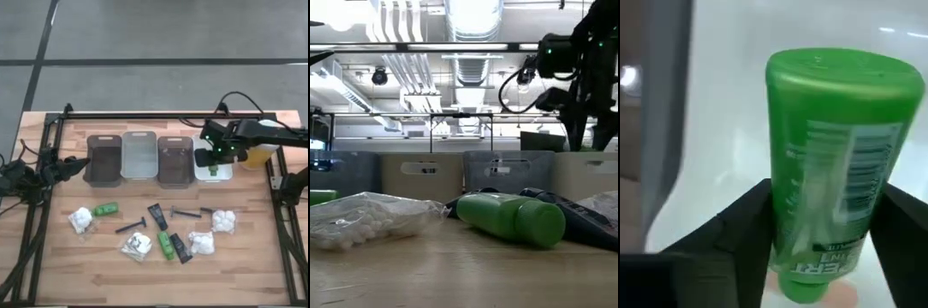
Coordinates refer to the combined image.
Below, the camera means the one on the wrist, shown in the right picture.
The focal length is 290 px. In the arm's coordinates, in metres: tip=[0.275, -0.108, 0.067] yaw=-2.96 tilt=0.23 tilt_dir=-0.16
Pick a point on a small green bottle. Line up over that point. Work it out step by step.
Small green bottle: at (840, 155)
Going straight down, the gripper lands at: (826, 194)
Error right in the picture ≈ 0.007 m
Error up in the picture ≈ 0.027 m
Picture right, in the arm's axes = (cos(yaw), sin(yaw)) = (cos(-2.96), sin(-2.96)) = (-0.984, -0.181)
Picture up, in the arm's axes = (-sin(yaw), cos(yaw)) = (0.181, -0.984)
Move = error right × picture right + error up × picture up = 0.007 × (-0.984, -0.181) + 0.027 × (0.181, -0.984) = (-0.002, -0.028) m
Goal = tip + move = (0.275, -0.108) + (-0.002, -0.028) = (0.273, -0.136) m
Length of the move = √((-0.002)² + (-0.028)²) = 0.028 m
Already lined up (within 0.02 m)? 0.028 ≥ 0.02, so no
